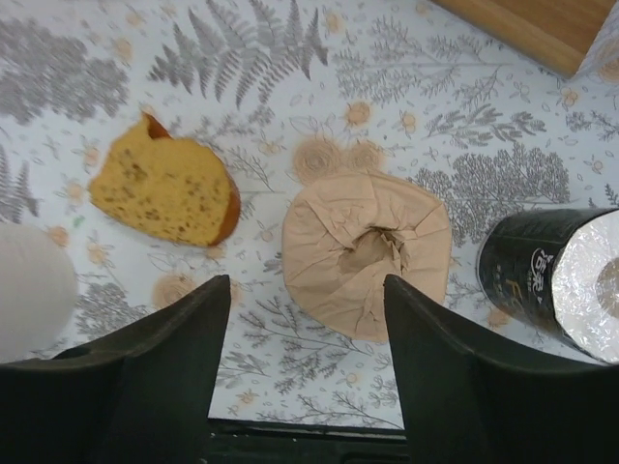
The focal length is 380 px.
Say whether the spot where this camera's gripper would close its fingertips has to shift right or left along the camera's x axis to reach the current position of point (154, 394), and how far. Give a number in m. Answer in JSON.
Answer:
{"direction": "left", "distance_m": 0.031}

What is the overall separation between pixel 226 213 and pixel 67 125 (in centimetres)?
16.4

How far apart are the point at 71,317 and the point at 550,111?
46.3 cm

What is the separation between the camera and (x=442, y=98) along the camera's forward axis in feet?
1.084

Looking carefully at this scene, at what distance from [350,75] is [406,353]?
0.276m

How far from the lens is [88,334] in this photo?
1.100 ft

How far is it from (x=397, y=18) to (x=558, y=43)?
13.7 centimetres

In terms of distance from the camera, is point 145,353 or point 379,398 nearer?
point 145,353

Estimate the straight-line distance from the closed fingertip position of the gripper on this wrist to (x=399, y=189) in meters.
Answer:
0.101

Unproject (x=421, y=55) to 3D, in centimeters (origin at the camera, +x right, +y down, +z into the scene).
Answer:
(9.7, -15.8, 32.9)

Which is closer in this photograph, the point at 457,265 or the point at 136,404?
the point at 136,404

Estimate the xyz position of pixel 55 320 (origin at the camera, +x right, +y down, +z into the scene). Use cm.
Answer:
(-22.6, 7.5, 33.4)

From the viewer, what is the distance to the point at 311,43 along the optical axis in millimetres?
327

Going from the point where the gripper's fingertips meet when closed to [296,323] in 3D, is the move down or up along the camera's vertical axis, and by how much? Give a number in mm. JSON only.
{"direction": "down", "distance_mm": 58}

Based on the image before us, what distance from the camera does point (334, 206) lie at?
22.0cm

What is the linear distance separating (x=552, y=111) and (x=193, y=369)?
367 mm

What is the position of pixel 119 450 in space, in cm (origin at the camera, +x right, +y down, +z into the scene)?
(-3.5, 3.9, 6.9)

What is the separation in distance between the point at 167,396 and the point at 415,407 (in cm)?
6.7

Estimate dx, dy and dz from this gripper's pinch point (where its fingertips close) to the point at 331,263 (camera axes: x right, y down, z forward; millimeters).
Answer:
(14, -3, 73)

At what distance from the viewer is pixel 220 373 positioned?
33.9cm

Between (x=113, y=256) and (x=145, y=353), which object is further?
(x=113, y=256)

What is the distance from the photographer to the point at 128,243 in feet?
1.090

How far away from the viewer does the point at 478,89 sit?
331 mm

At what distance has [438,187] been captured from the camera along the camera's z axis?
33.4 centimetres

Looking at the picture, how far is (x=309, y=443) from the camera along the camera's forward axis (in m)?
0.342
